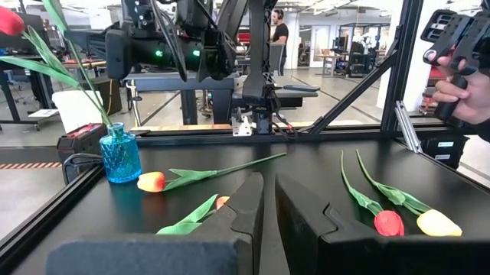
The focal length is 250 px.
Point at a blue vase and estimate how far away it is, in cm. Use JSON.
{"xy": [118, 142], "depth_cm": 44.9}
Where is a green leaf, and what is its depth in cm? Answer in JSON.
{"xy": [366, 202], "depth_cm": 36.5}
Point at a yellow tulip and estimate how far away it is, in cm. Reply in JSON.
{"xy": [436, 225], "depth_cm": 31.5}
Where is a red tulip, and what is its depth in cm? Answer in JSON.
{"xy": [388, 222], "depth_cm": 31.8}
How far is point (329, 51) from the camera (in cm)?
449.3
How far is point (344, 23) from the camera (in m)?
4.374
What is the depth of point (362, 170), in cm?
51.0
